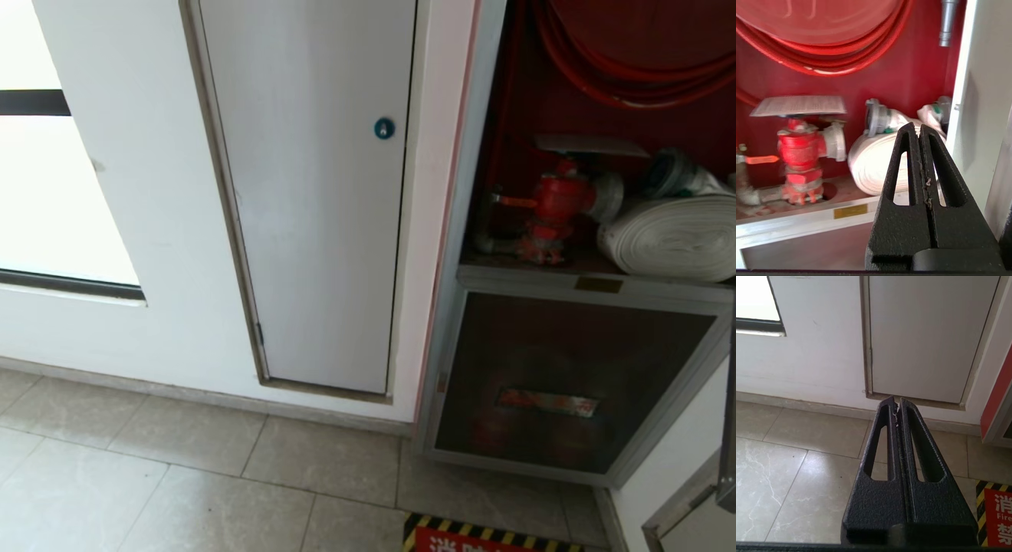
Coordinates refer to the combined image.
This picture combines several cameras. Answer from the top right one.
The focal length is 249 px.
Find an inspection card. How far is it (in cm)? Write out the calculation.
Pixel: (799, 105)
Opposite edges: (755, 107), (844, 103)
Size in the image = sqrt((844 - 755)^2 + (107 - 103)^2) = 89 px
Real size ≈ 19.5 cm
Distance from the camera = focal length * real size / size in the image = 249 * 19.5 / 89 = 54.6 cm
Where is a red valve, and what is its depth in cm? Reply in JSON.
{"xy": [800, 151], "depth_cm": 60.9}
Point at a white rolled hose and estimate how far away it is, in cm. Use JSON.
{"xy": [871, 161], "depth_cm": 68.2}
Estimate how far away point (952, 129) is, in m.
0.682
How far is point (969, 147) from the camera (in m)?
0.660
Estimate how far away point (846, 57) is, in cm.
58.2
